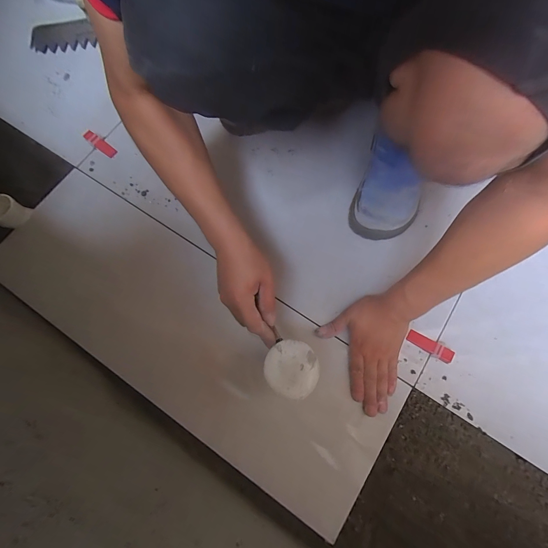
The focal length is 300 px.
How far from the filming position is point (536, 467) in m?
0.453

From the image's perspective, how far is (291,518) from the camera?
1.412ft

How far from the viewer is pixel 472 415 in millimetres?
464

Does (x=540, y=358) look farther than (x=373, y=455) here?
Yes

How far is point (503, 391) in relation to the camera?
1.561ft

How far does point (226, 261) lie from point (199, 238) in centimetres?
22.1

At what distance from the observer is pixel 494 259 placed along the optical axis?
1.044 ft

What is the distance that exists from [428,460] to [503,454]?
116mm

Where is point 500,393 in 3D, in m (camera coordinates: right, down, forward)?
(0.361, 0.191, 0.476)

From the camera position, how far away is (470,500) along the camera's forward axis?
1.450ft

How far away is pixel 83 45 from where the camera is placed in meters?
0.700

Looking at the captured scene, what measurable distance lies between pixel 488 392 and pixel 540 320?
15.8 centimetres

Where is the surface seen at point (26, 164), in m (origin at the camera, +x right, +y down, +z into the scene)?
(-0.760, -0.336, 0.914)

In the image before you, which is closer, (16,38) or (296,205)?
(296,205)

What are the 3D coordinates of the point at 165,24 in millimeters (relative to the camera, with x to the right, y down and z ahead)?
(-85, -196, 234)

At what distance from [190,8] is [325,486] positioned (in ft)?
1.887

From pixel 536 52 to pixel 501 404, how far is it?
20.00 inches

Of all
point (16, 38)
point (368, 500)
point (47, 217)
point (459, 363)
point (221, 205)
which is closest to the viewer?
point (221, 205)

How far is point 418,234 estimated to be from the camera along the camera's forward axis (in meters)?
0.554

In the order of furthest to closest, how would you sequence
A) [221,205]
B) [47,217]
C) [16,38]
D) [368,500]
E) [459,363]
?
[16,38]
[47,217]
[459,363]
[368,500]
[221,205]

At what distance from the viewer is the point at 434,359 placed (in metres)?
0.486

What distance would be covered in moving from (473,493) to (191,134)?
2.144 ft

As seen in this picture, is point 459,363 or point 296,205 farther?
point 296,205
